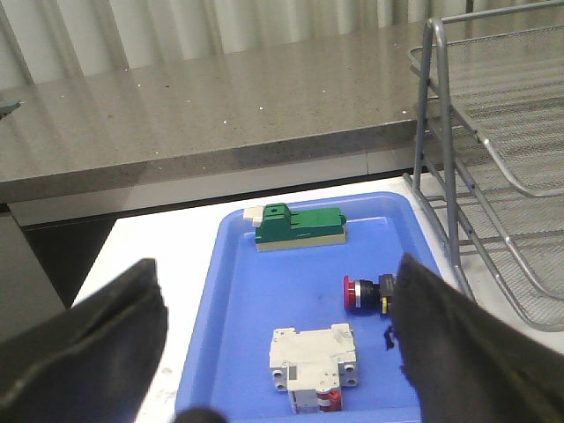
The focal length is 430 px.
Input: From where this photo was taken, how far away is the spot at column 266, row 304? Report lengths in millimeters. No need to be exact. Tell me briefly.
Output: 493mm from the camera.
Input: Tell me the distance between the camera and the spot at column 257, row 108. Report lengths in millimeters. No need to be exact. Tell me briefly.
Output: Maybe 784mm.
Input: Which object lies further away from the lens, the spot at column 506, row 175 or the spot at column 436, row 125? Answer in a sentence.
Output: The spot at column 436, row 125 sits farther back.
Input: Which one is deeper in the image, the spot at column 55, row 300 or the spot at column 248, row 374? Tell me briefly.
Output: Farther: the spot at column 55, row 300
Input: What depth would a depth sensor at the camera report for the spot at column 370, row 275? Report lengths in millimeters. No need to be exact. Tell me briefly.
Output: About 506mm.
